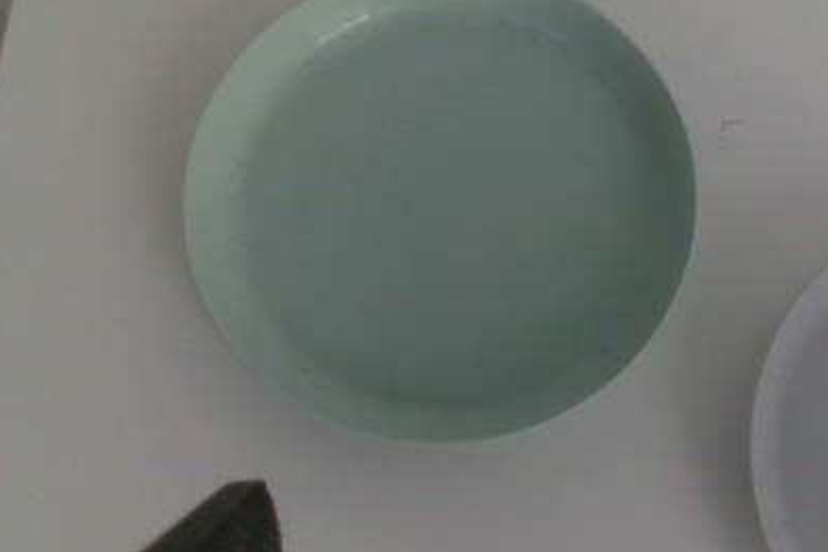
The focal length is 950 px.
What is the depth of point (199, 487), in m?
0.343
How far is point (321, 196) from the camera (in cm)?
37.5
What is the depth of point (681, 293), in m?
0.370
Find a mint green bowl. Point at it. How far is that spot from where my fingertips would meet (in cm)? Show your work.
Where the fingertips would meet: at (581, 542), depth ≈ 11.9 cm
Mint green bowl: at (439, 180), depth ≈ 37.9 cm
Forward = object depth - fingertip depth = 37.9 - 11.9 = 26.0 cm
Right of the fingertips ≈ -4.8 cm
Down from the fingertips ≈ -7.6 cm
Straight-line distance = sqrt(forward^2 + right^2 + down^2) = sqrt(26.0^2 + (-4.8)^2 + (-7.6)^2) = 27.5 cm
